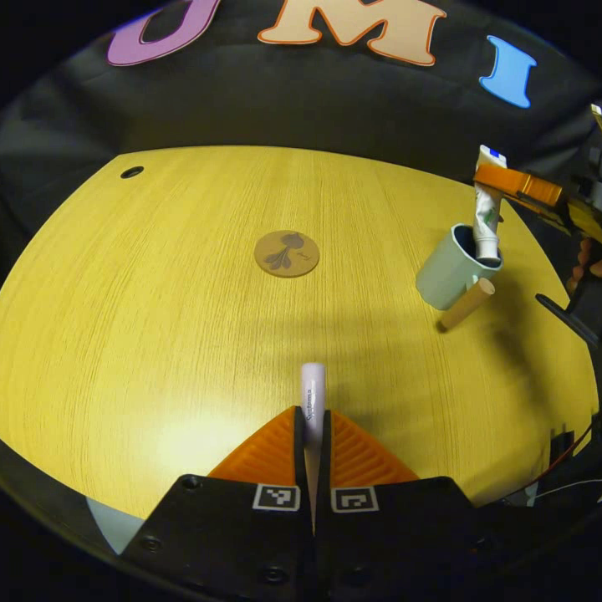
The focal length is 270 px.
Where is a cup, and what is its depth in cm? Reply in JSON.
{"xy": [455, 267], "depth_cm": 28.3}
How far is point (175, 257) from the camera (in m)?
0.309
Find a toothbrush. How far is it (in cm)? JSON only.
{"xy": [313, 390], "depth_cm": 14.3}
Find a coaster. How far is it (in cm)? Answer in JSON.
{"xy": [287, 253], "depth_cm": 33.9}
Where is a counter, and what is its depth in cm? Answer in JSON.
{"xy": [133, 334], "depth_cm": 24.4}
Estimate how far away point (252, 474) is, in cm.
7.9
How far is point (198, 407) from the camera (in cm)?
22.2
